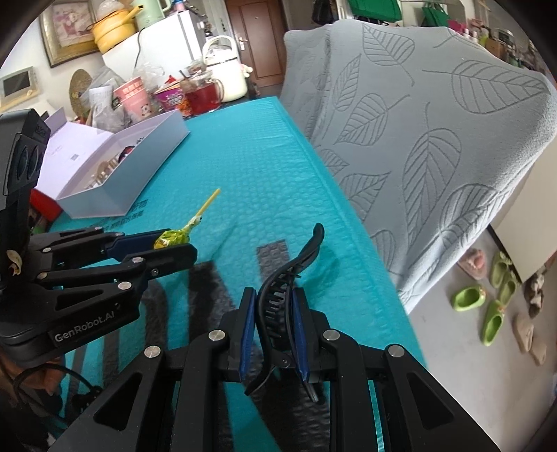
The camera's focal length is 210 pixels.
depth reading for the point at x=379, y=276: 5 inches
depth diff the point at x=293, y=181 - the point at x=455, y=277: -22 inches
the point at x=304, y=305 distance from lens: 4 inches
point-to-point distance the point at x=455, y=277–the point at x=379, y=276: 42 inches
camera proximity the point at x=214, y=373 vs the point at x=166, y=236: the point at x=214, y=373
